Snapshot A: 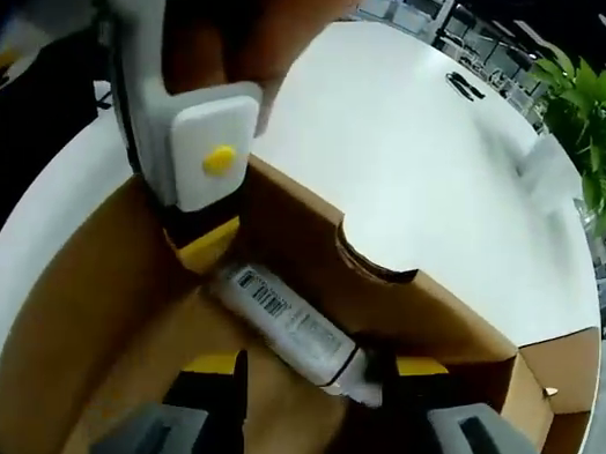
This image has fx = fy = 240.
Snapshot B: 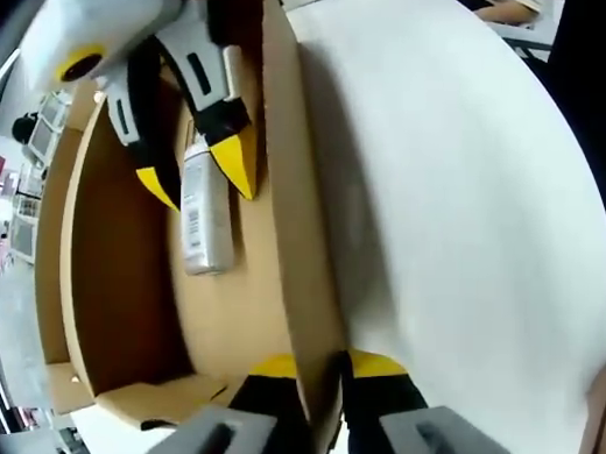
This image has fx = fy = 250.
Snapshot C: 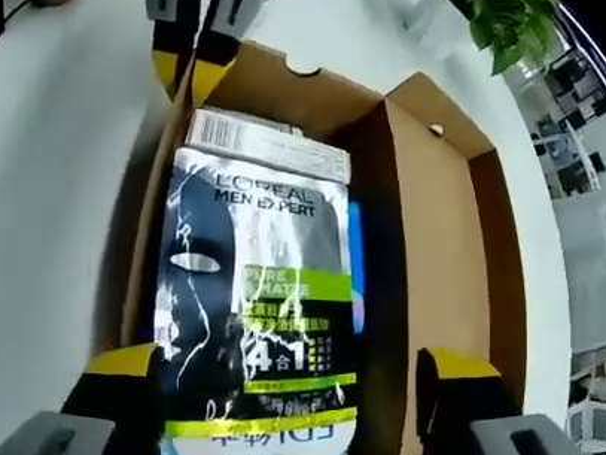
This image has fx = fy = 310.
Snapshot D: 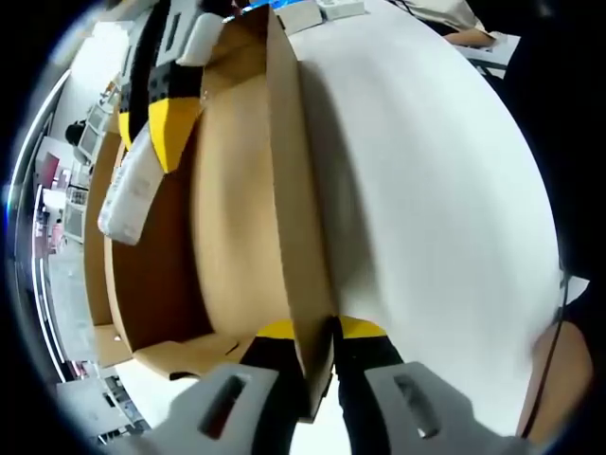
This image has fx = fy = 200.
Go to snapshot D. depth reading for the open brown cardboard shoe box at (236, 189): 17.0 cm
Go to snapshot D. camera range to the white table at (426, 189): 13.3 cm
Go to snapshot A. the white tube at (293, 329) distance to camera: 10.7 cm
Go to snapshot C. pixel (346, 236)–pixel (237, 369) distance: 11.3 cm
